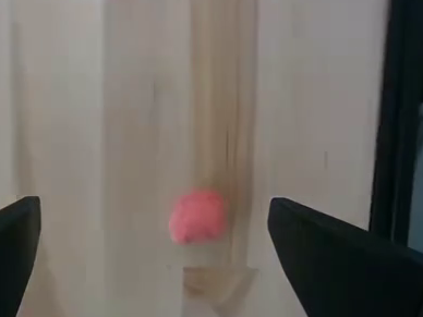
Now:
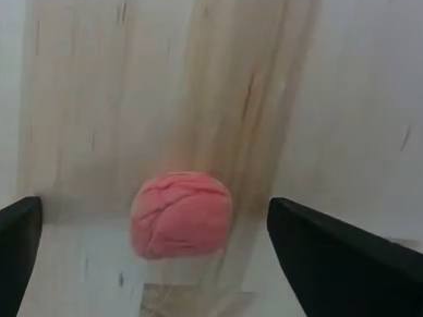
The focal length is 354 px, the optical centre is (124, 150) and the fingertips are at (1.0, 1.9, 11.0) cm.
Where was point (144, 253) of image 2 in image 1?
[180, 245]
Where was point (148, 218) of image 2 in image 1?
[179, 221]
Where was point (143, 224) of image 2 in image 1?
[177, 223]
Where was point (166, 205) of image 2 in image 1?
[188, 210]
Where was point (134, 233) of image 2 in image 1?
[172, 233]
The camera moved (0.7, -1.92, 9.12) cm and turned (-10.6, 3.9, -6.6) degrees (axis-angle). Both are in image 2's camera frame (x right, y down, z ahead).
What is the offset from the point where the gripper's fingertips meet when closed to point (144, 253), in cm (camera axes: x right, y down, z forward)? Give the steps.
In image 1: (180, 245)
Lens distortion: small
With the camera's turn undone = (180, 245) rotated by (10.6, -3.9, 6.6) degrees = (147, 181)
Parallax in y = 181 - 253 = -72 px
Pixels from centre = 181 - 150 = 31 px
Depth = (focal length * move down - pixels from centre * move ahead) / parallax = (354 * (-1.92) - 31 * 9.12) / (-72) = (-679.68 - 282.72) / (-72) = -962.4 / (-72) = 13.4 cm
Right of the camera = (x - centre x) * depth / focal length = (144 - 124) * 13.4 / 354 = 0.8 cm
Down from the camera = (y - centre y) * depth / focal length = (253 - 150) * 13.4 / 354 = 3.9 cm
From the fingertips = (right, down, depth) - fingertips = (0.8, 3.9, 13.4) - (1.0, 1.9, 11.0) = (-0.2, 2.0, 2.4) cm
Between the fingers? no
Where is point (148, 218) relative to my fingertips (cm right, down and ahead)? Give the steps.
In image 1: (179, 221)
Lens distortion: small
With the camera's turn undone = (179, 221) rotated by (10.6, -3.9, 6.6) degrees = (149, 159)
Parallax in y = 159 - 218 = -59 px
Pixels from centre = 159 - 150 = 9 px
Depth = (focal length * move down - pixels from centre * move ahead) / parallax = (354 * (-1.92) - 9 * 9.12) / (-59) = (-679.68 - 82.08) / (-59) = -761.76 / (-59) = 12.9 cm
Right of the camera = (x - centre x) * depth / focal length = (148 - 124) * 12.9 / 354 = 0.9 cm
Down from the camera = (y - centre y) * depth / focal length = (218 - 150) * 12.9 / 354 = 2.5 cm
From the fingertips = (right, down, depth) - fingertips = (0.9, 2.5, 12.9) - (1.0, 1.9, 11.0) = (-0.1, 0.6, 1.9) cm
Between the fingers? no
